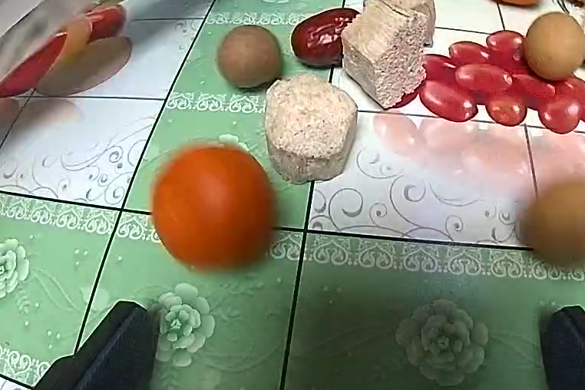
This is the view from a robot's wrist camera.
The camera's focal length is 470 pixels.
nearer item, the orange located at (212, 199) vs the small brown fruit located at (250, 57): orange
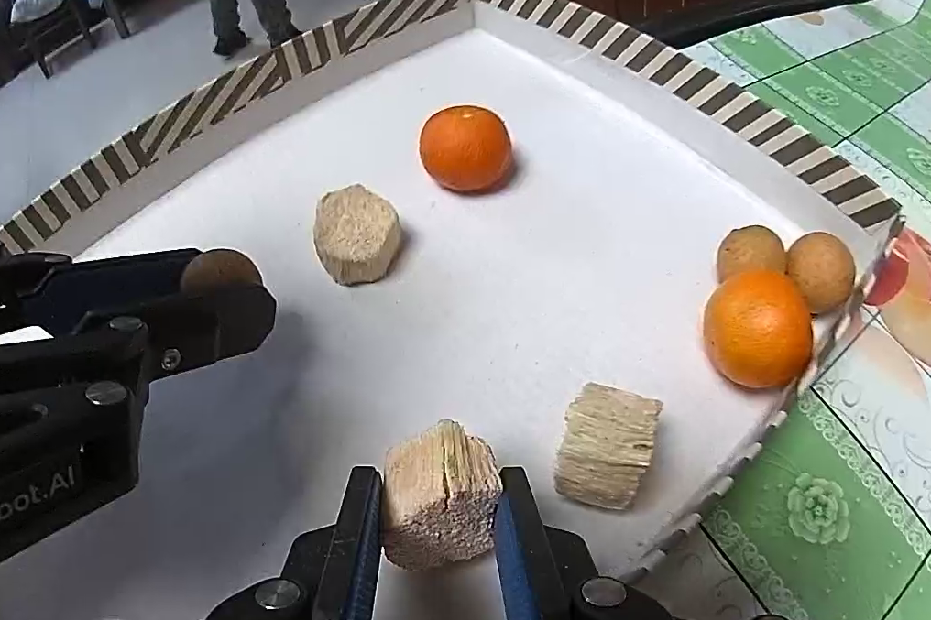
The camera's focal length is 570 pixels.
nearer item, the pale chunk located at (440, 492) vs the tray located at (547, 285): pale chunk
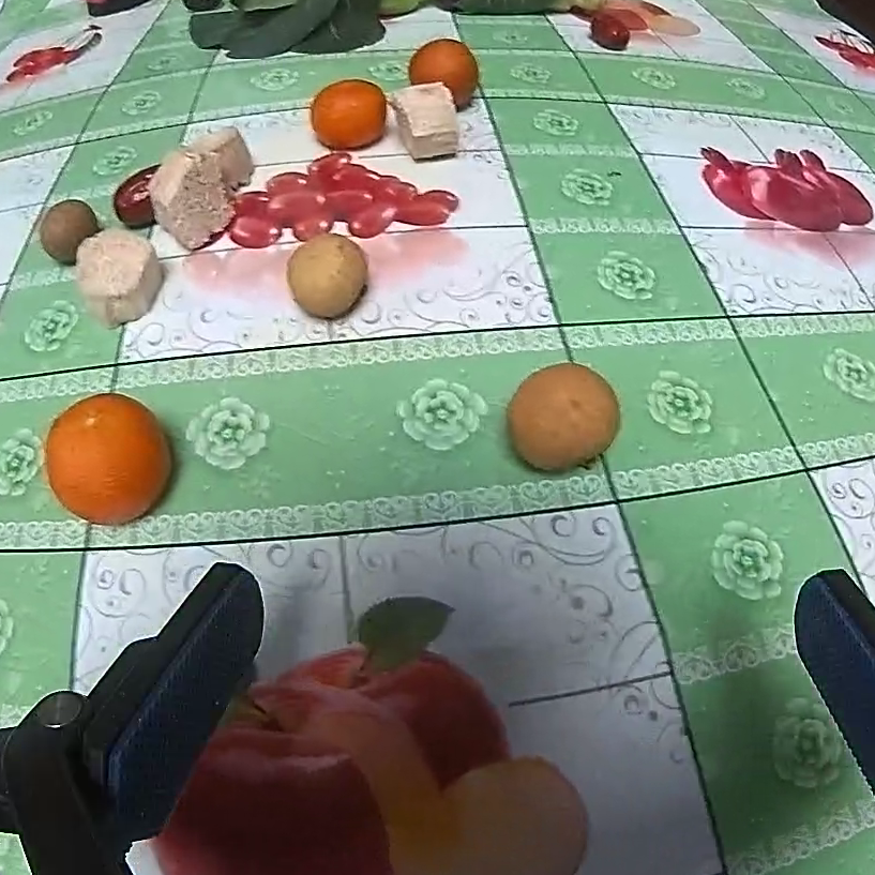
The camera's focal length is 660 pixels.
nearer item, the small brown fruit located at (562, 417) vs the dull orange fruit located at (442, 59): small brown fruit
